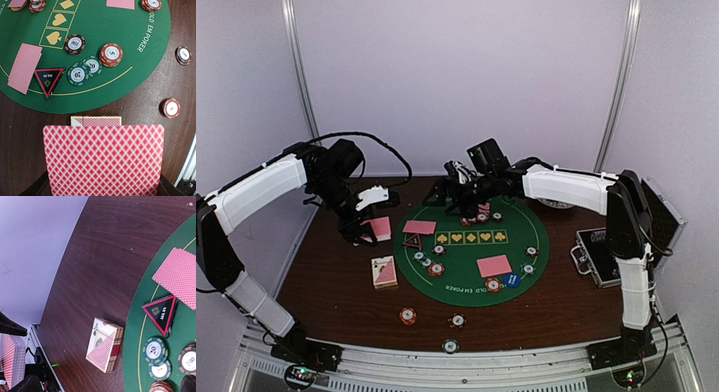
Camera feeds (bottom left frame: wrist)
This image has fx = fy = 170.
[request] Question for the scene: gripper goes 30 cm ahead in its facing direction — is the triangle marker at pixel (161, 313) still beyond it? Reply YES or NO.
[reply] NO
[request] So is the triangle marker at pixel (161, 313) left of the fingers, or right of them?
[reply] Right, that's it.
